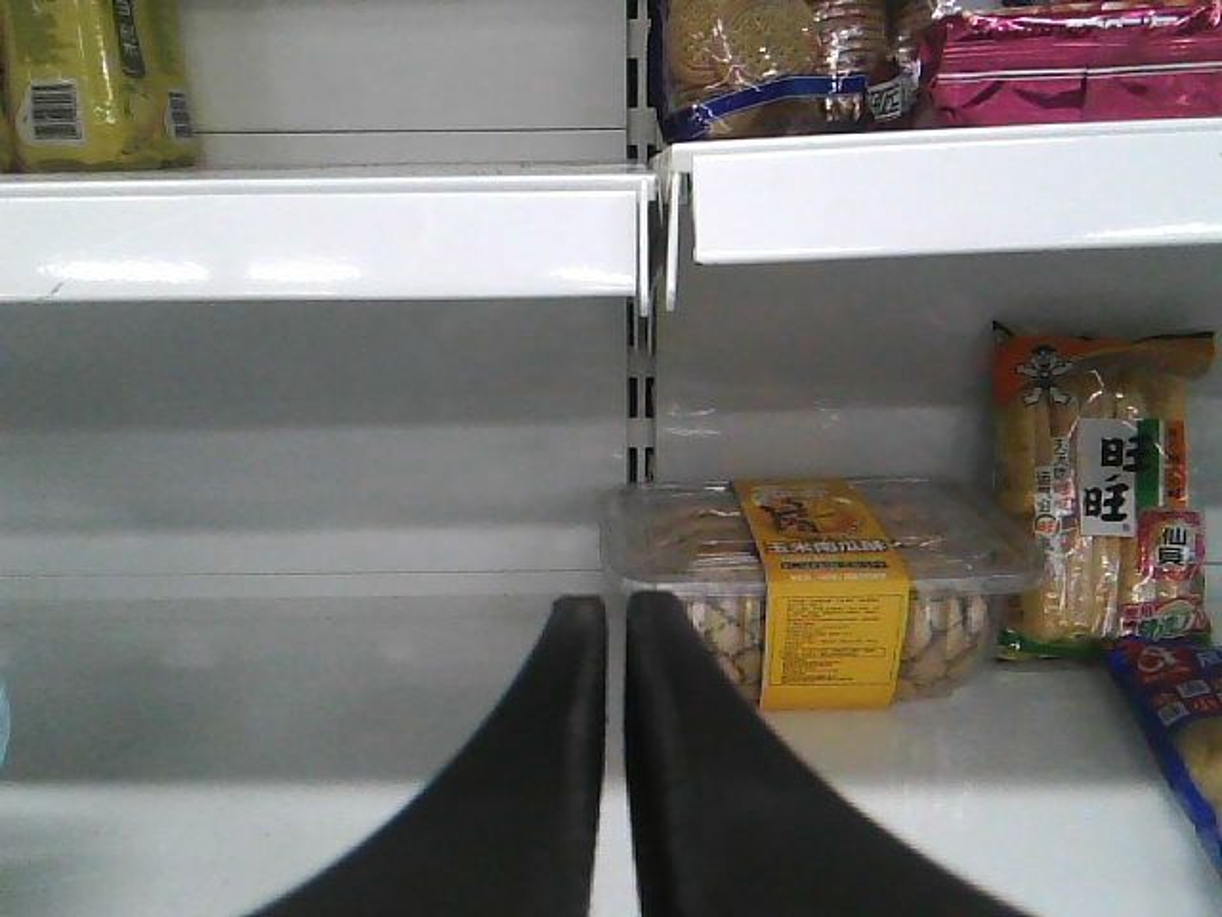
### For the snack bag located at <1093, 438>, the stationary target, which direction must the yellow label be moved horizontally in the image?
right

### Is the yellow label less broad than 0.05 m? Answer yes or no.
no

